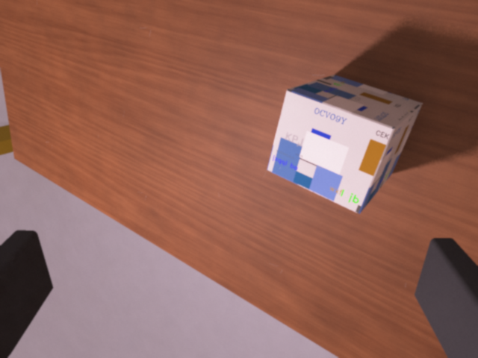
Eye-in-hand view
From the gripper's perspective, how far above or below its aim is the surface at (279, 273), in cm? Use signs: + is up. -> -20
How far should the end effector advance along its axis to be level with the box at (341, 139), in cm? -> 13
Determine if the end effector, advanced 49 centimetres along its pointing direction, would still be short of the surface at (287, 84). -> No.
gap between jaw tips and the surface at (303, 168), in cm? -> 15
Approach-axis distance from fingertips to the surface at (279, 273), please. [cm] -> 22
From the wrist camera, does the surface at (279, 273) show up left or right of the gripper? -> right
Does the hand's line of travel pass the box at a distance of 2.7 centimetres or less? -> No.
